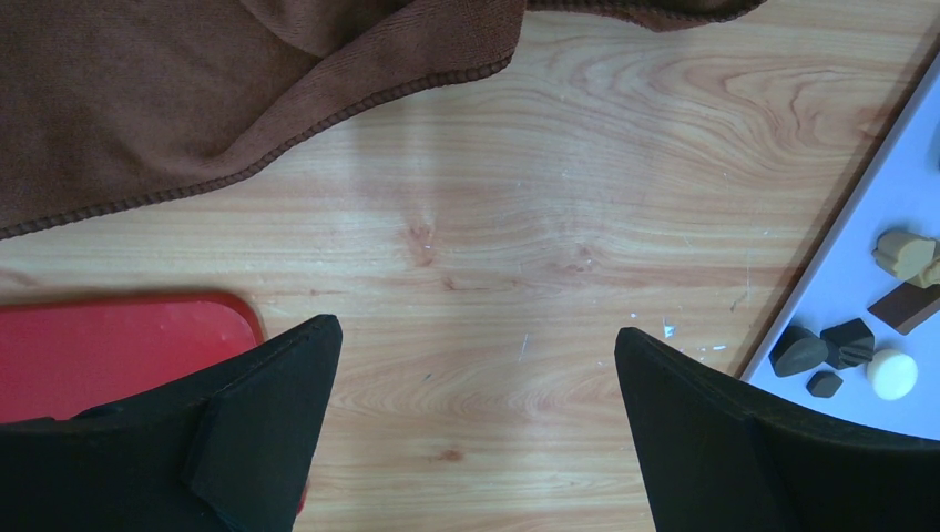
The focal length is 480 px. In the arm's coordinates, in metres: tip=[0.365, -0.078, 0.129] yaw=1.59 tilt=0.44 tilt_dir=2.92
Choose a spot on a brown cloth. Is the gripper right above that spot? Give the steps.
Brown cloth: at (164, 91)
Where the gripper would land: (456, 211)
Offset right in the picture ≈ -0.130 m
Offset up in the picture ≈ 0.062 m
Picture right, in the arm's axes = (cos(yaw), sin(yaw)) = (cos(1.59), sin(1.59)) = (-0.019, 1.000)
Picture up, in the arm's axes = (-sin(yaw), cos(yaw)) = (-1.000, -0.019)
Move = offset right × picture right + offset up × picture up = -0.130 × (-0.019, 1.000) + 0.062 × (-1.000, -0.019) = (-0.060, -0.131) m
New position = tip + move = (0.365, -0.078) + (-0.060, -0.131) = (0.305, -0.209) m
Length of the move = √((-0.060)² + (-0.131)²) = 0.144 m
Lined up (within 0.02 m)? 0.144 ≥ 0.02, so no
